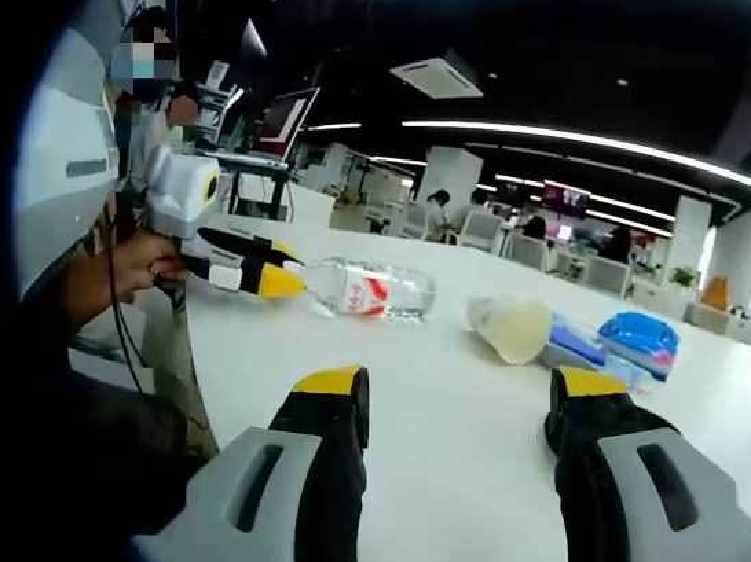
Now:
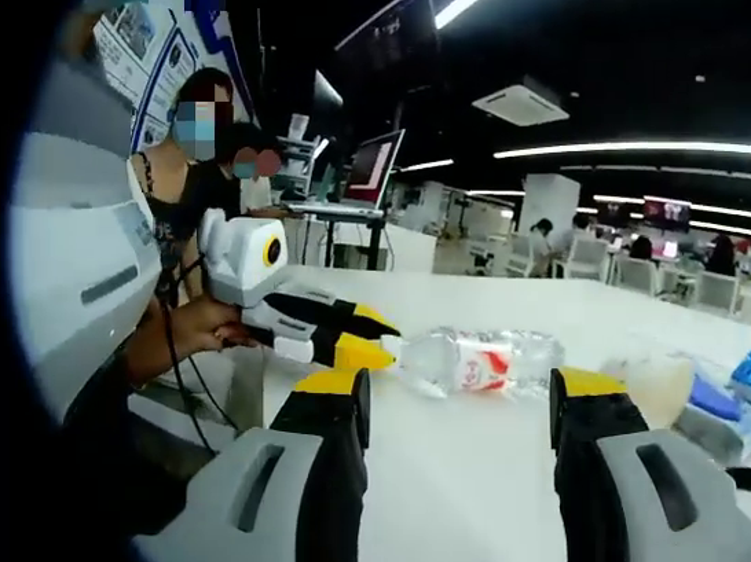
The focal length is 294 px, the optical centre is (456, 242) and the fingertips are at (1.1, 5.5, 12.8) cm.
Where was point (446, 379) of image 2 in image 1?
[335, 301]
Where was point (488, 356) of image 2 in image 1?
[371, 282]
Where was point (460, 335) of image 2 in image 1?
[348, 264]
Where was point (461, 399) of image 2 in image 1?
[347, 319]
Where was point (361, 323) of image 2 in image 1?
[277, 256]
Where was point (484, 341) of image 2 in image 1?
[368, 269]
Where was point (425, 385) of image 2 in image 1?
[316, 305]
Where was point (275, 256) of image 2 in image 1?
[212, 192]
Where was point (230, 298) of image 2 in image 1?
[171, 230]
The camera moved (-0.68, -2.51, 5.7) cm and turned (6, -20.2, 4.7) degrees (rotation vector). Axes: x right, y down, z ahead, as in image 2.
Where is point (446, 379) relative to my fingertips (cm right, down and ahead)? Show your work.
In image 1: (335, 301)
Lens distortion: too large to triangulate
Estimated depth ≈ 24.1 cm
Right of the camera ≈ -0.9 cm
Down from the camera ≈ 12.3 cm
Offset = (right, down, depth) - fingertips = (-0.9, 12.3, 24.1) - (1.1, 5.5, 12.8) = (-2.0, 6.8, 11.3) cm
Would the fingertips close on that exact spot? no
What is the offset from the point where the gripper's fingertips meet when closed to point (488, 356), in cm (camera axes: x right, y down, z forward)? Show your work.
In image 1: (371, 282)
Lens distortion: too large to triangulate
Estimated depth ≈ 24.7 cm
Right of the camera ≈ 2.9 cm
Down from the camera ≈ 10.2 cm
Offset = (right, down, depth) - fingertips = (2.9, 10.2, 24.7) - (1.1, 5.5, 12.8) = (1.8, 4.7, 11.9) cm
Would the fingertips close on that exact spot? no
